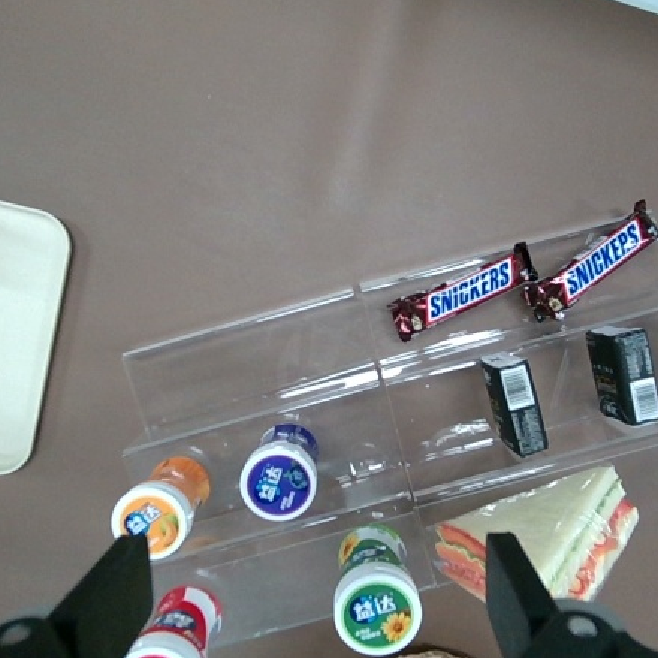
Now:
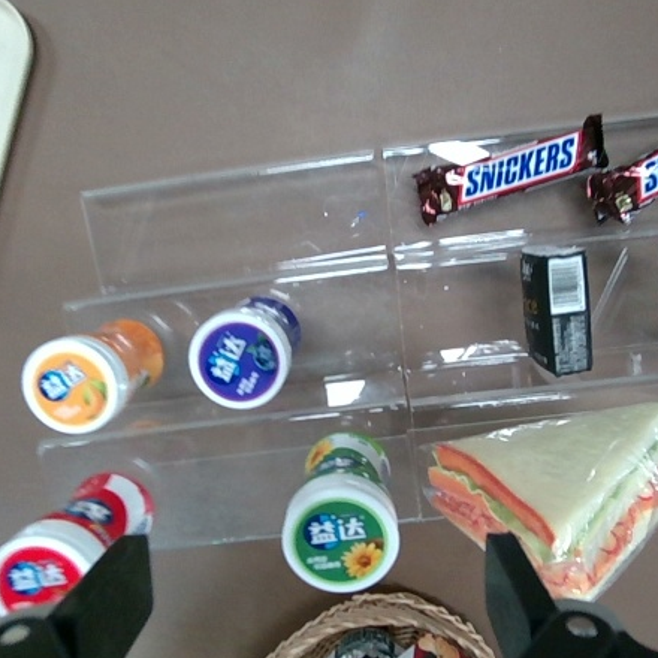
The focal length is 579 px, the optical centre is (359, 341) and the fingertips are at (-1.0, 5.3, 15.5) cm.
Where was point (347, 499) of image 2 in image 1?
[378, 582]
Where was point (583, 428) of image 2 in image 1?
[547, 497]
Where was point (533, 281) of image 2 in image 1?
[492, 386]
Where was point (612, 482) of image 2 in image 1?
[570, 539]
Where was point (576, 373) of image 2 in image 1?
[537, 451]
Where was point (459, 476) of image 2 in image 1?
[459, 548]
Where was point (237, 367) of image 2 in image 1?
[277, 489]
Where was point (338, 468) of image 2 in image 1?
[367, 558]
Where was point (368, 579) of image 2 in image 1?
[403, 641]
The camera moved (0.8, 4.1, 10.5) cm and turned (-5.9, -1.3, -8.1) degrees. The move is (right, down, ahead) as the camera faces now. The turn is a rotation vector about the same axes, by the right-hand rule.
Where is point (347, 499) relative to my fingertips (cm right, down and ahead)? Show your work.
Same point in image 1: (378, 582)
Lens distortion: small, but the shift is too small to rely on once the turn is undone
Estimated depth ≈ 26.9 cm
Right of the camera = (x - centre x) * depth / focal length = (347 - 359) * 26.9 / 579 = -0.6 cm
Down from the camera = (y - centre y) * depth / focal length = (499 - 341) * 26.9 / 579 = 7.3 cm
From the fingertips = (right, down, depth) - fingertips = (-0.6, 7.3, 26.9) - (-1.0, 5.3, 15.5) = (0.4, 2.0, 11.4) cm
Between the fingers? no
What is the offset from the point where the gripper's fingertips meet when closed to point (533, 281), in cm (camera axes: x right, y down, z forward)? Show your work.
Same point in image 1: (492, 386)
Lens distortion: small
Without the rotation = (492, 386) rotated by (5.9, 1.3, 8.1) degrees = (502, 346)
Disparity in y = 346 - 281 = 65 px
Pixels from centre = 346 - 341 = 5 px
Depth = (focal length * move down - pixels from centre * move ahead) / disparity = (579 * 4.1 - 5 * 10.5) / 65 = (2373.9 - 52.5) / 65 = 2321.4 / 65 = 35.7 cm
Right of the camera = (x - centre x) * depth / focal length = (533 - 359) * 35.7 / 579 = 10.7 cm
Down from the camera = (y - centre y) * depth / focal length = (281 - 341) * 35.7 / 579 = -3.7 cm
From the fingertips = (right, down, depth) - fingertips = (10.7, -3.7, 35.7) - (-1.0, 5.3, 15.5) = (11.7, -9.0, 20.2) cm
Between the fingers? no
